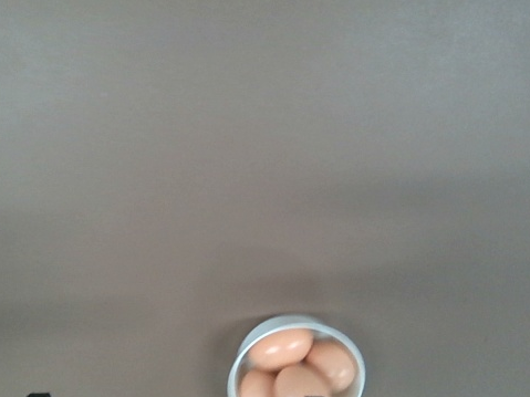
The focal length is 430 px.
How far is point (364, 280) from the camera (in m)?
0.394
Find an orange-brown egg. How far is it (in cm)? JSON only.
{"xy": [284, 347], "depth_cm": 37.5}
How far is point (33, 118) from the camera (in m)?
0.348
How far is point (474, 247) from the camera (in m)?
0.386
